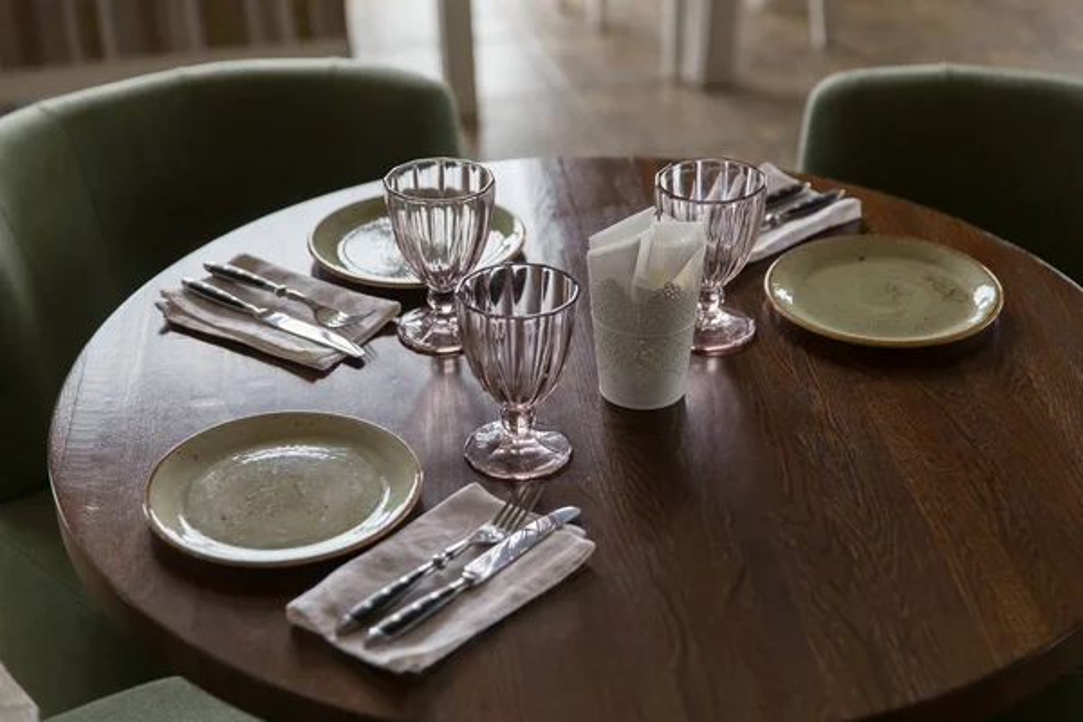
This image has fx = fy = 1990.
Prompt: What's the distance from my viewpoint to the folded linen napkin at pixel (459,610) (metres)? No need to be exact.
Response: 1.3

Prompt: Checking: how far is the table knife at pixel (472,574) from the ceramic plate at pixel (280,490) (metres)? No need to be exact.
Response: 0.2

Prompt: Tell me how long the folded linen napkin at pixel (459,610) is, end to end. I need it in metres. No need to be exact.
Response: 0.2

Prompt: Estimate depth: the stemmed wine glass at pixel (517,363). I need it in metres. No need to be exact.
Response: 1.4

Prompt: In the real world, how long is the ceramic plate at pixel (280,490) (metres)? No need to be exact.
Response: 0.2

